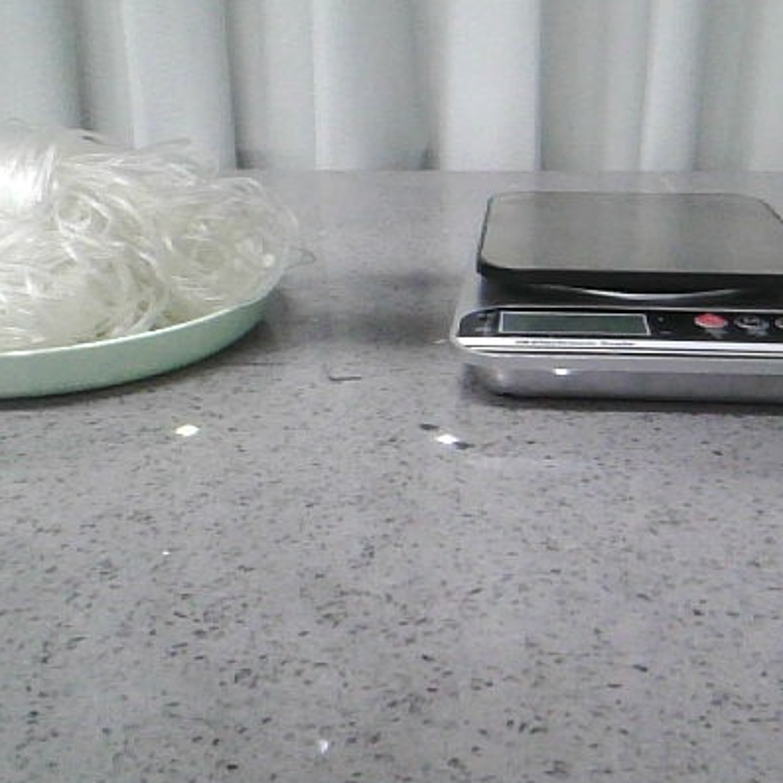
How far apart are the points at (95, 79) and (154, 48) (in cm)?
10.7
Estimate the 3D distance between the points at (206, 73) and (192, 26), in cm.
3.4
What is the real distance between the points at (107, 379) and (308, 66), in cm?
51.9
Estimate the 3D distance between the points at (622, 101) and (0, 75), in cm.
48.8
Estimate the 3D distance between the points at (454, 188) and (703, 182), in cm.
20.9
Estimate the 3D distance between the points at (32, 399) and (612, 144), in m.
0.599
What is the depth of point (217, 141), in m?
0.766
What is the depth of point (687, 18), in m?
0.721
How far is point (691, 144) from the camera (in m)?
0.797
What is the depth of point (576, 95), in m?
0.819
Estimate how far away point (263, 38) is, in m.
0.789
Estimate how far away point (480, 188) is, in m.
0.777
